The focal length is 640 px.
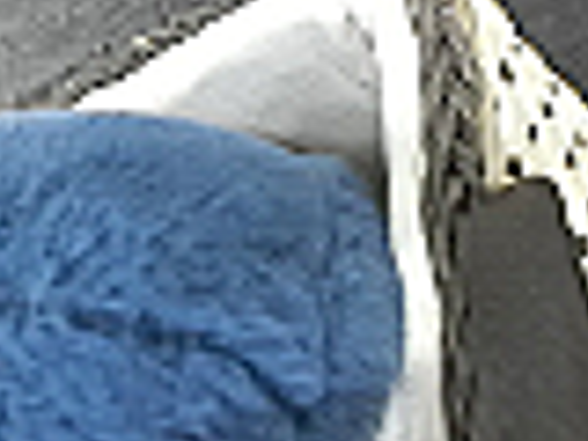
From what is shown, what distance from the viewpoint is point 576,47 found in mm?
521

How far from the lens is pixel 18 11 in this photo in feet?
3.419

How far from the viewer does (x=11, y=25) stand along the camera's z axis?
105.2 cm

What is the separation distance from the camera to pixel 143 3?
34.02 inches

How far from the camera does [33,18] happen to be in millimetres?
1016
